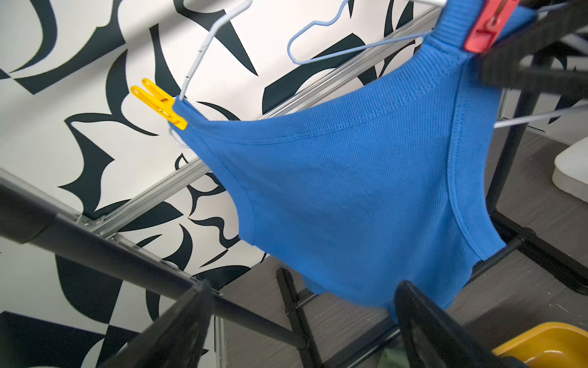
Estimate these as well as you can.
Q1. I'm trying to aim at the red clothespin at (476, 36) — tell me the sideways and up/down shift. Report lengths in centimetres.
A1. That's 9.3 centimeters to the right and 10.1 centimeters up.

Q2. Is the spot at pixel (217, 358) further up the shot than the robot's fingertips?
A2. No.

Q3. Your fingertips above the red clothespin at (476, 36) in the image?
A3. No.

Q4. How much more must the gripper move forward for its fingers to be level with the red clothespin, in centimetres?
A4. Approximately 6.6 centimeters.

